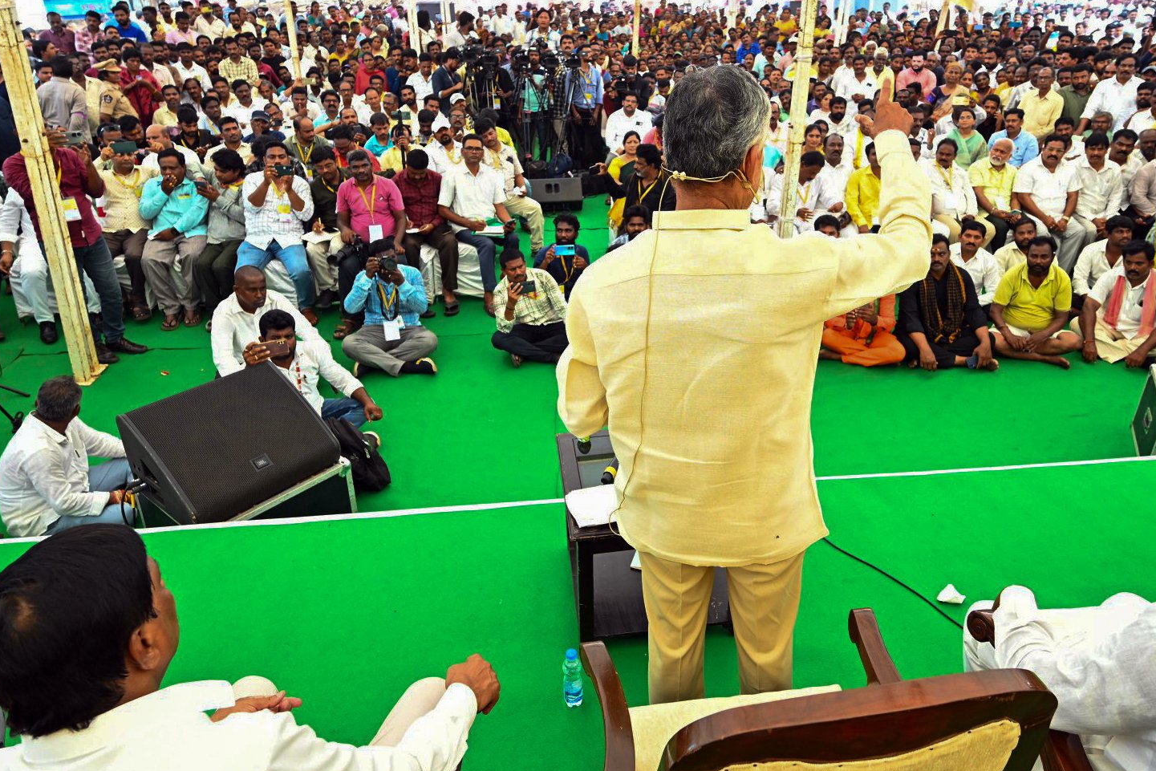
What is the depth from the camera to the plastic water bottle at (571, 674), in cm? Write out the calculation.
Opposite edges: (571, 648), (573, 707)
True size across the line of sight ≈ 17.1 cm
Size in the image = √((573 − 571)² + (707 − 648)²) = 59 px
Focal length ≈ 820 px
Depth = focal length × true size ÷ size in the image = 820 × 17.1 ÷ 59 = 237.7 cm
